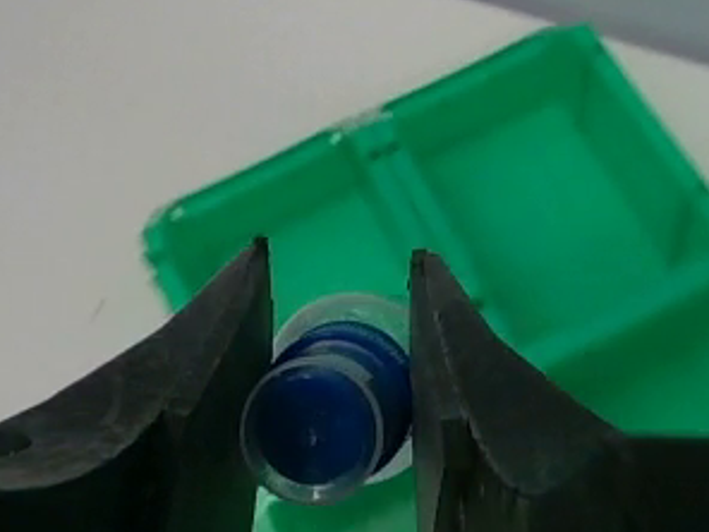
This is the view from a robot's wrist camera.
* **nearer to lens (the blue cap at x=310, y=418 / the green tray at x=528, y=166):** the blue cap
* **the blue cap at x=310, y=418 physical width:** 0.02 m
